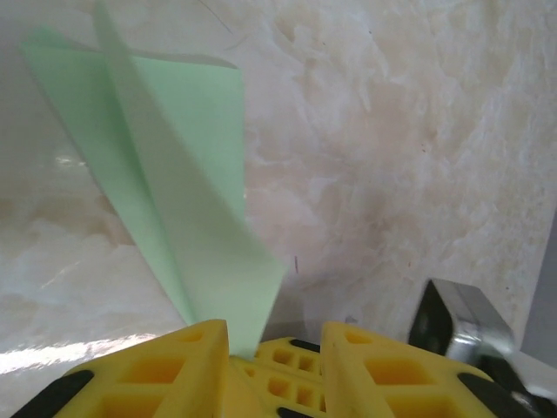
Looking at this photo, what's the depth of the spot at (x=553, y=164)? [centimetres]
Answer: 46 cm.
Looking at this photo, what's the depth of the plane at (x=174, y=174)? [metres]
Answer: 0.15 m.
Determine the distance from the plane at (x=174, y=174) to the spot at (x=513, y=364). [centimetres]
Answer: 14 cm.
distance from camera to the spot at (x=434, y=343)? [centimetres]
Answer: 13 cm.
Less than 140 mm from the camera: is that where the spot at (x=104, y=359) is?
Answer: Yes.
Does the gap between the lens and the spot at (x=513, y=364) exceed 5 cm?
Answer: Yes.
